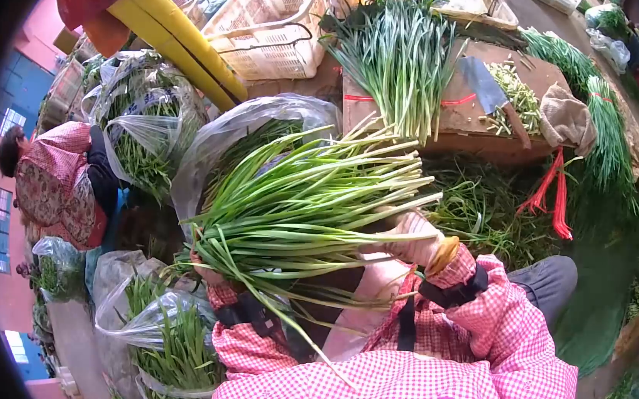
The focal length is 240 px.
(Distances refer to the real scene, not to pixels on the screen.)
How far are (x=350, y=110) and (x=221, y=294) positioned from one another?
0.451m

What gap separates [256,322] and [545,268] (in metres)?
0.548

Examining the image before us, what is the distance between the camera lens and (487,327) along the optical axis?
18.8 centimetres

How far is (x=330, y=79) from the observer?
916 millimetres

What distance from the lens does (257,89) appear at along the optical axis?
0.990m

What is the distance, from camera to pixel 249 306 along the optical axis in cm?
30.8

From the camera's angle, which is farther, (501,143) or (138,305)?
(501,143)

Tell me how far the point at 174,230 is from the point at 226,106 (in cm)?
62.0

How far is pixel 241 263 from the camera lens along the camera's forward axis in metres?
0.311

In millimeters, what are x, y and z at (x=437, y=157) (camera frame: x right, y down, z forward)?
(303, -110, 555)

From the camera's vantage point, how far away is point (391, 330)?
0.307 metres

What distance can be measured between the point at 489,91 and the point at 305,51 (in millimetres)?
639

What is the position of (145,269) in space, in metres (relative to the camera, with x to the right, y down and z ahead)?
(-0.460, 0.178, 0.480)

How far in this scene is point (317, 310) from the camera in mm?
321

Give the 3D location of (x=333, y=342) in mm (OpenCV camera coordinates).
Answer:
(18, 219, 316)

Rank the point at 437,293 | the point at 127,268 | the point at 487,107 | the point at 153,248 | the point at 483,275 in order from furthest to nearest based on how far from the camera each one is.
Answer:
1. the point at 153,248
2. the point at 127,268
3. the point at 487,107
4. the point at 437,293
5. the point at 483,275

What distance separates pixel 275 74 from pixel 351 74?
52.6 cm

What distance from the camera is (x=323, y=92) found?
2.910 ft

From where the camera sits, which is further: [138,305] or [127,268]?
[127,268]

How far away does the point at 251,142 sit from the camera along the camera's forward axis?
2.374 feet

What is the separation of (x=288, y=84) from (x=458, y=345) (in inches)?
41.50

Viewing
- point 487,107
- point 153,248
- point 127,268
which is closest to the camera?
point 487,107

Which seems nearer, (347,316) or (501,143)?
(347,316)
